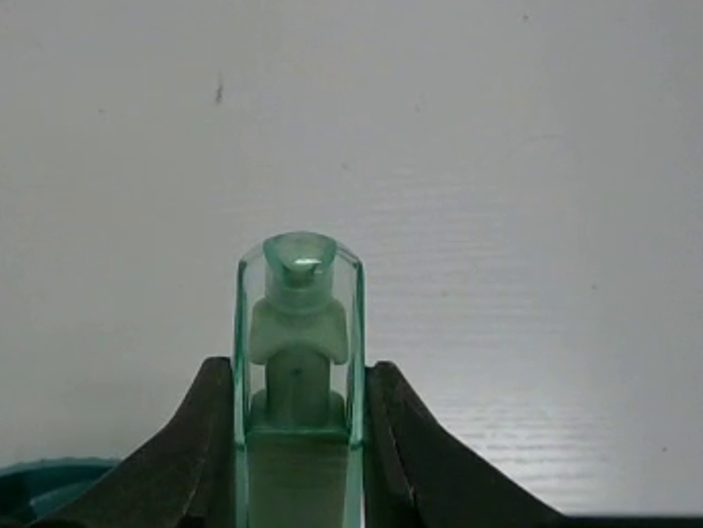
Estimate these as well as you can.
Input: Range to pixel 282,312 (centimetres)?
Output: roughly 13.4 centimetres
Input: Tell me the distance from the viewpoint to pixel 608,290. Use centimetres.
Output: roughly 30.4 centimetres
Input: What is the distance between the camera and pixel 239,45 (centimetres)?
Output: roughly 31.8 centimetres
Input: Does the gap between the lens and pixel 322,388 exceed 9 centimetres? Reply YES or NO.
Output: YES
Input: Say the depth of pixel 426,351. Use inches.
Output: roughly 11.5 inches
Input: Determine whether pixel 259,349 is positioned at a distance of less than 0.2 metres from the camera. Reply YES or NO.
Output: YES
